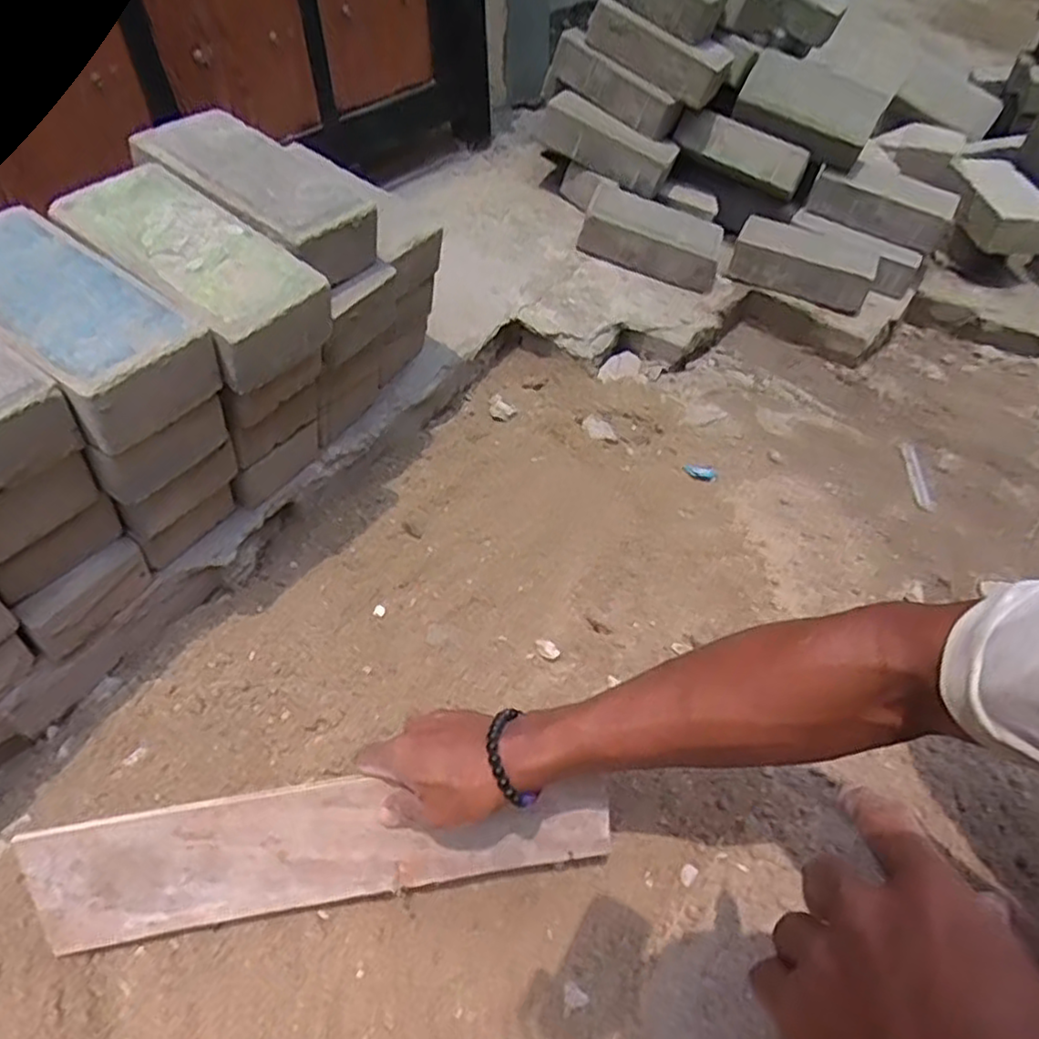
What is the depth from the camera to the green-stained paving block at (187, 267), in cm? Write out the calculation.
Opposite edges: (105, 178), (301, 362)
Real size across the line of sight ≈ 22.1 cm
Size in the image = √((301 − 105)² + (362 − 178)²) = 269 px
Focal length ≈ 720 px
Depth = focal length × real size / size in the image = 720 × 22.1 / 269 = 59.2 cm
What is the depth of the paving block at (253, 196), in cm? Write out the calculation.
Opposite edges: (146, 129), (368, 267)
Real size across the line of sight ≈ 24.0 cm
Size in the image = √((368 − 146)² + (267 − 129)²) = 261 px
Depth = focal length × real size / size in the image = 720 × 24.0 / 261 = 66.2 cm
